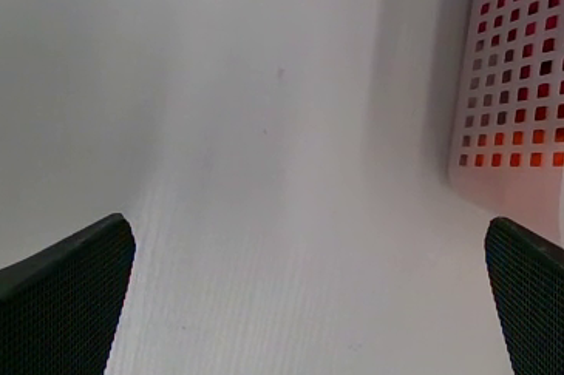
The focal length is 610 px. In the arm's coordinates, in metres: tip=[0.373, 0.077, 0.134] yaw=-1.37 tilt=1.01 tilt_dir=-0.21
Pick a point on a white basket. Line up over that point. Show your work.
White basket: at (521, 148)
Where the gripper would land: (154, 202)
Offset right in the image ≈ 0.148 m
Offset up in the image ≈ 0.024 m
Image right, in the arm's axes = (cos(yaw), sin(yaw)) = (cos(-1.37), sin(-1.37)) = (0.199, -0.980)
Image up, in the arm's axes = (-sin(yaw), cos(yaw)) = (0.980, 0.199)
Move = offset right × image right + offset up × image up = 0.148 × (0.199, -0.980) + 0.024 × (0.980, 0.199) = (0.053, -0.140) m
Target = tip + move = (0.373, 0.077) + (0.053, -0.140) = (0.426, -0.063) m
Length of the move = √(0.053² + (-0.140)²) = 0.150 m
Already lined up (within 0.02 m)? 0.150 ≥ 0.02, so no
